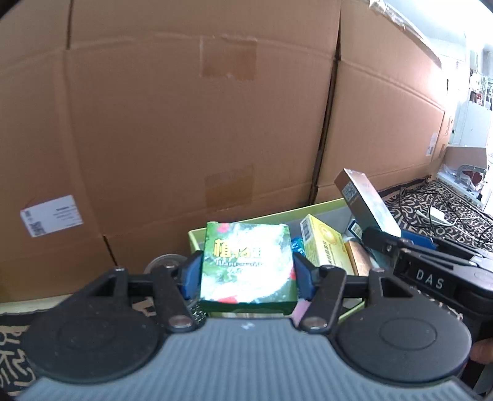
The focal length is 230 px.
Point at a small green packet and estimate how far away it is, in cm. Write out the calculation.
Location: (247, 265)
Edge pixels: (202, 267), (293, 269)
Apparent size = √((293 − 202)² + (269 − 267)²) = 91 px
Actual size ≈ 5.3 cm
Depth = focal length × actual size / apparent size = 230 × 5.3 / 91 = 13.4 cm
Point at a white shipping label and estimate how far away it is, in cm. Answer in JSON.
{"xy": [435, 134], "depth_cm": 59.8}
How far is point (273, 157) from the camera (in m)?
0.318
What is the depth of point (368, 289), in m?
0.080
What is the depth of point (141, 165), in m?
0.228
